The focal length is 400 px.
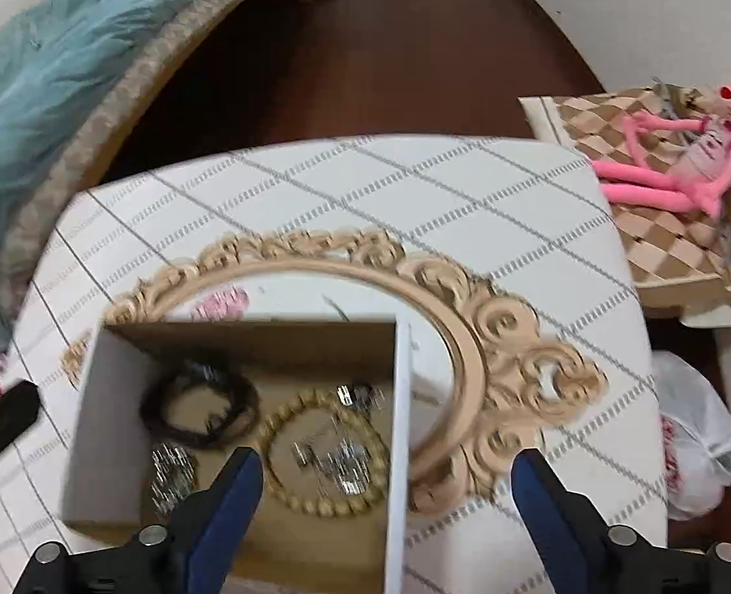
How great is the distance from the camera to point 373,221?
11.46 inches

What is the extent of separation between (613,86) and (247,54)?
1378 millimetres

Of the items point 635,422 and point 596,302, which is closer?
point 635,422

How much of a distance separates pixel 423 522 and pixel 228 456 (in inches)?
4.82

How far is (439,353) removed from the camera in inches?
9.29

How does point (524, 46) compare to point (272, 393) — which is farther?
point (524, 46)

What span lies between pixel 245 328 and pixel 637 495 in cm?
24.1

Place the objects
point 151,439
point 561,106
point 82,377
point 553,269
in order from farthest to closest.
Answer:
point 561,106 > point 553,269 > point 151,439 > point 82,377

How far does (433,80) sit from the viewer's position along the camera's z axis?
1141 mm

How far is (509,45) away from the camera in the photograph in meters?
1.25

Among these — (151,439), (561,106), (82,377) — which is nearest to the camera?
(82,377)

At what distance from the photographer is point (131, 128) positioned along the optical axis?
2.161 feet

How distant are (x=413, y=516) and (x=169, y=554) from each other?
0.524 ft

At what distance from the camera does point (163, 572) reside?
60 millimetres

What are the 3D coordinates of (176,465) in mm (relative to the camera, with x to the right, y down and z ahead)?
(-122, 103, 218)

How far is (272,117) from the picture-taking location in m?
1.13

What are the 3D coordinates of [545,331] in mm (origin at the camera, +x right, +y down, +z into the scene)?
(113, 19, 233)

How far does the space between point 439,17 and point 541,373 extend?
69.56 inches

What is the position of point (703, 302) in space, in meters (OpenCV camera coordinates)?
(0.519, -0.012, 0.457)

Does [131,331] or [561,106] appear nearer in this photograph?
[131,331]

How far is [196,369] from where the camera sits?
217mm

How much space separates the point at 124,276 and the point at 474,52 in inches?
55.17

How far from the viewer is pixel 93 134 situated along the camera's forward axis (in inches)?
20.34
